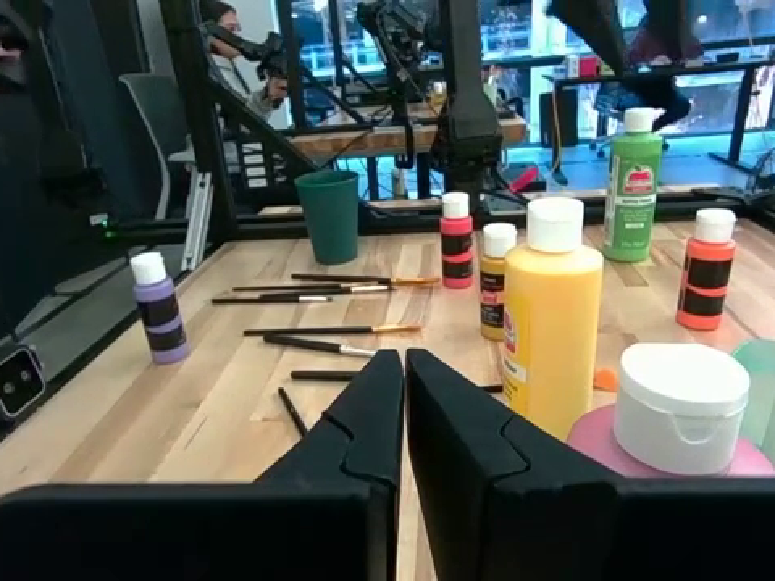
(1) How much does the orange bottle seen at x=711, y=244 measure along its longest side? Use inches. Leave out the unit.
Solution: 4.1
(2) the depth at the purple bottle seen at x=155, y=288? Use inches. Leave out the unit.
Solution: 18.0
(3) what depth is the tall yellow bottle seen at x=552, y=267 at
Use inches. Leave out the unit.
Solution: 10.2
